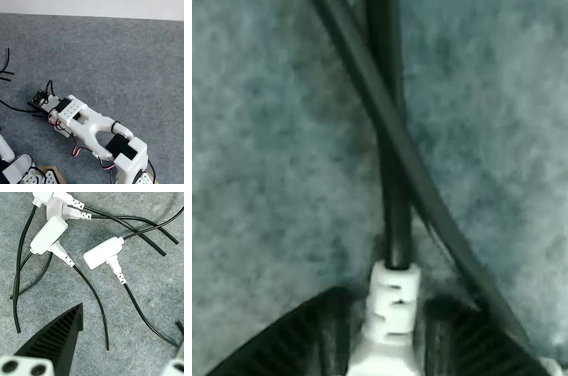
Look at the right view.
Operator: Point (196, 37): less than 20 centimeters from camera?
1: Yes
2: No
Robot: 1: Yes
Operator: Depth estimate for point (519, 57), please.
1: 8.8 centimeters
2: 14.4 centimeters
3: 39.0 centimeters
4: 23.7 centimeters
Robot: 1: 8.8 centimeters
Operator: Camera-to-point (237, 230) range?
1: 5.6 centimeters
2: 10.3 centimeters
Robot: 2: 10.3 centimeters
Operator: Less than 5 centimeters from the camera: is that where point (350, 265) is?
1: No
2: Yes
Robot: 1: No
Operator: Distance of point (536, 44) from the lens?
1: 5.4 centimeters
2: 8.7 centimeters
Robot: 2: 8.7 centimeters
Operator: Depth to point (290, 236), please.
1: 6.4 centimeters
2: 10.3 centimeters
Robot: 2: 10.3 centimeters
